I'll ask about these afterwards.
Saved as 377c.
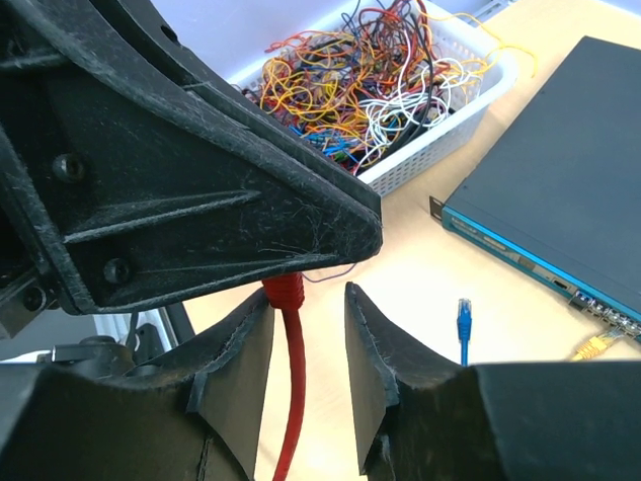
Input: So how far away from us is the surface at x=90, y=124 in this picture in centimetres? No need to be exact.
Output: around 10 cm
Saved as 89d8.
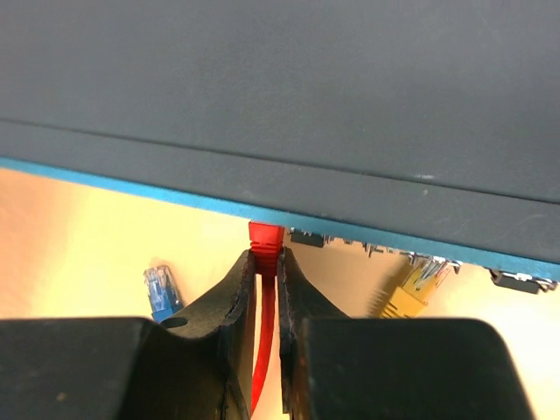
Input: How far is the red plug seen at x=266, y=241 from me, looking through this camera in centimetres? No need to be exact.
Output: around 13 cm
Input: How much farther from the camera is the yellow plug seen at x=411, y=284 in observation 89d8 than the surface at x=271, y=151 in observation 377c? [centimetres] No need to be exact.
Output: 4 cm
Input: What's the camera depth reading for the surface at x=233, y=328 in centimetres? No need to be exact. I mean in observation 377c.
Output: around 10 cm
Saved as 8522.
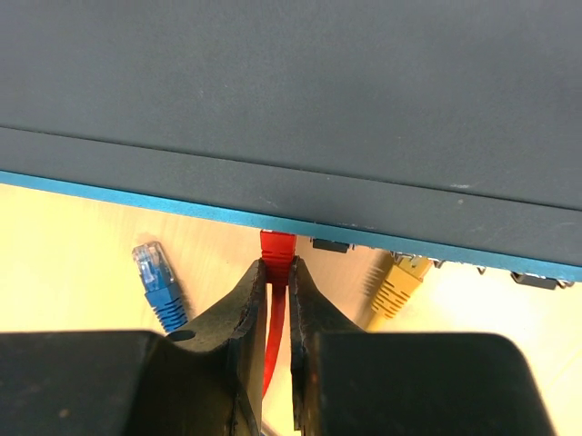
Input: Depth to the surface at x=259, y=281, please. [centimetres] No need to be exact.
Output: around 11 cm
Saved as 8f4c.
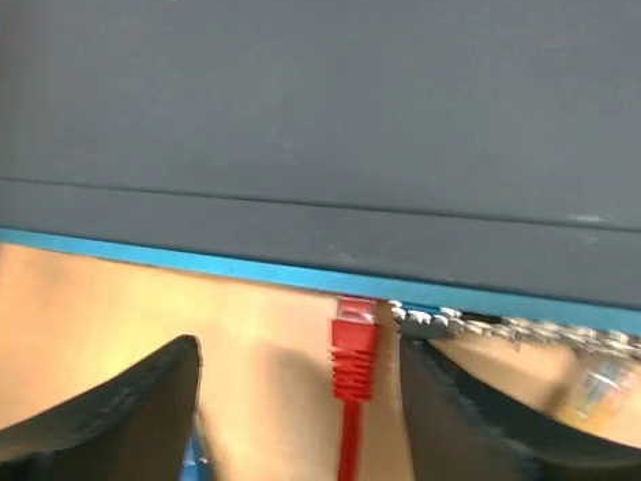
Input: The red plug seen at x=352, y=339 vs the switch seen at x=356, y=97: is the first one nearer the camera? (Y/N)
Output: N
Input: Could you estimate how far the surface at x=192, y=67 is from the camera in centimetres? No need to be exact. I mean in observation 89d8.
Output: around 11 cm
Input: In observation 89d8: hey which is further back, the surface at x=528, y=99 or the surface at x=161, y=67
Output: the surface at x=161, y=67
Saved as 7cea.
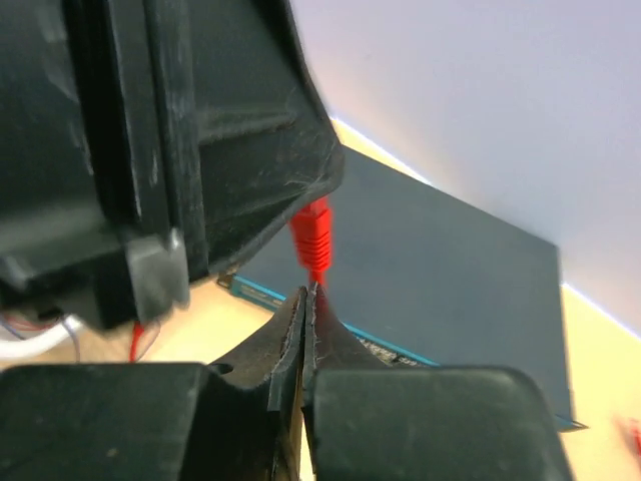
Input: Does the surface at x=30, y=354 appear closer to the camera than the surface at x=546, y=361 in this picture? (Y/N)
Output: Y
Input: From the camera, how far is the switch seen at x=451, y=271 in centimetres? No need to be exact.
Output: around 53 cm
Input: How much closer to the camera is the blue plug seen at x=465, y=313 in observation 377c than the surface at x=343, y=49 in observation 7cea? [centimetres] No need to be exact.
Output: 22 cm
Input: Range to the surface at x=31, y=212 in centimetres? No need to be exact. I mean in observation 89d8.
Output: around 20 cm
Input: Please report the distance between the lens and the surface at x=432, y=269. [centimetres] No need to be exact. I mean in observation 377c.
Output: around 44 cm
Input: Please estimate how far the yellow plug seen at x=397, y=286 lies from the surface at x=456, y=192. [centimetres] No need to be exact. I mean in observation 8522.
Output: around 6 cm
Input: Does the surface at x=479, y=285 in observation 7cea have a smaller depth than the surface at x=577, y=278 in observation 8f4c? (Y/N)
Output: N
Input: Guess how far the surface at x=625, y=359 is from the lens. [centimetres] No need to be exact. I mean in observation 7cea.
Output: around 60 cm
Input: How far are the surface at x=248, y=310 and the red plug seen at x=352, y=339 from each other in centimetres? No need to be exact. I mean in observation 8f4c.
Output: around 4 cm
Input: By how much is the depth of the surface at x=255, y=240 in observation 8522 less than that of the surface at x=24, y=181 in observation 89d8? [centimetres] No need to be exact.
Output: 4 cm
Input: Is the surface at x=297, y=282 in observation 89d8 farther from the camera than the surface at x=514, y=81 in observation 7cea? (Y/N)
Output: N
